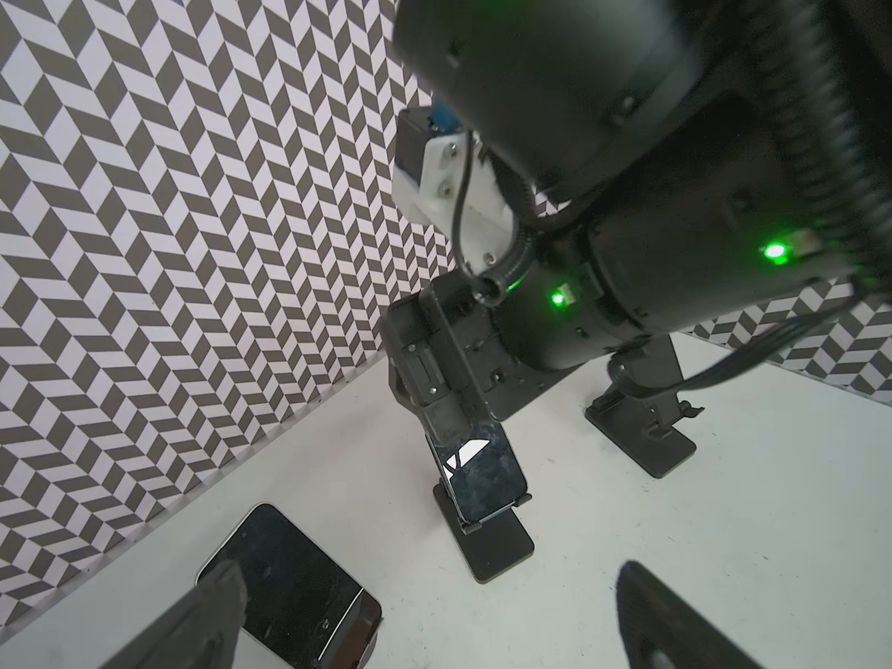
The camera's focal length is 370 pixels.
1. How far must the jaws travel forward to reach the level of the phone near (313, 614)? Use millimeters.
117 mm.
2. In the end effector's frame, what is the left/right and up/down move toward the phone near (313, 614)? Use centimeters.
Left 8.2 cm / down 21.6 cm.
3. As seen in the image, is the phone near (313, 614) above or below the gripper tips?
Below.
